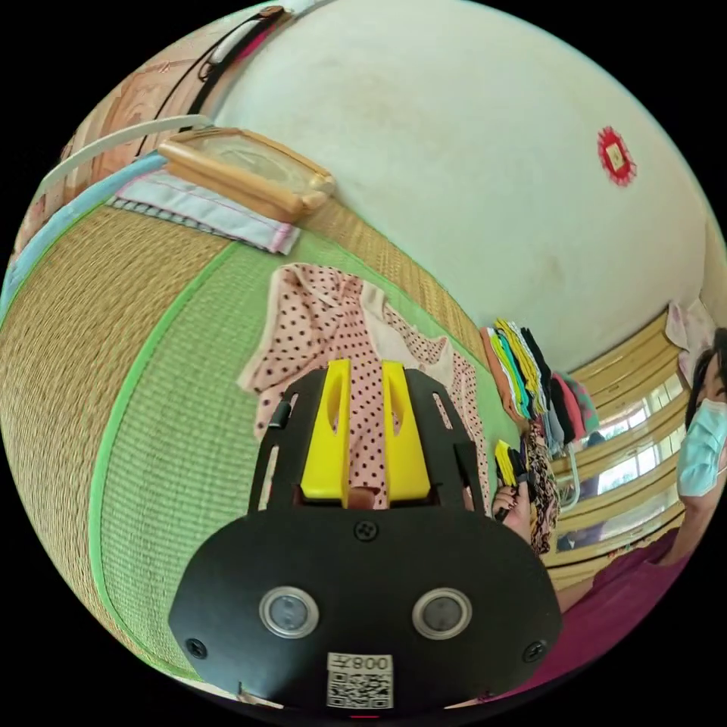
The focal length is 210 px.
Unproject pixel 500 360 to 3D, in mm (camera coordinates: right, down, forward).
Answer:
(869, -66, 1216)

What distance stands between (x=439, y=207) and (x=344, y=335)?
2.929ft

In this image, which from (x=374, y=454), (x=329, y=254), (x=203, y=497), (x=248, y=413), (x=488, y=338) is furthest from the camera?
(x=488, y=338)

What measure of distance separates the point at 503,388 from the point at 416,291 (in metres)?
0.804

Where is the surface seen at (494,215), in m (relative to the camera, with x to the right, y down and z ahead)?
(0.670, -0.807, 0.813)

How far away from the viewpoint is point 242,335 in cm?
34.1

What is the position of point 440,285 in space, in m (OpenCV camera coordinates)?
(0.449, -0.509, 1.181)

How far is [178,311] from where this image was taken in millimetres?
268

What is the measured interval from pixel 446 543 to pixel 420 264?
1265mm

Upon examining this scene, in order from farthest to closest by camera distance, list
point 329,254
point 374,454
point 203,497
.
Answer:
point 329,254
point 374,454
point 203,497

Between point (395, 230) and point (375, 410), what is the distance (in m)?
0.948

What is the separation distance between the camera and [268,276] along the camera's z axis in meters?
0.428

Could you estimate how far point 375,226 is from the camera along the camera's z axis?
3.063ft

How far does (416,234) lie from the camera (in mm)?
957

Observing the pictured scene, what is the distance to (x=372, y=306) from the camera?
0.621 m

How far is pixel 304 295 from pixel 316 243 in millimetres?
267

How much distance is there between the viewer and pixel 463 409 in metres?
0.736

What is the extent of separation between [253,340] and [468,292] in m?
1.306

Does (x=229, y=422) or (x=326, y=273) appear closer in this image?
(x=229, y=422)

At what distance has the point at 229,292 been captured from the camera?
0.351 meters

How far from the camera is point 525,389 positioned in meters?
1.004

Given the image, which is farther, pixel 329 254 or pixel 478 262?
pixel 478 262

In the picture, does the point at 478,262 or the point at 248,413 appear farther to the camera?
the point at 478,262
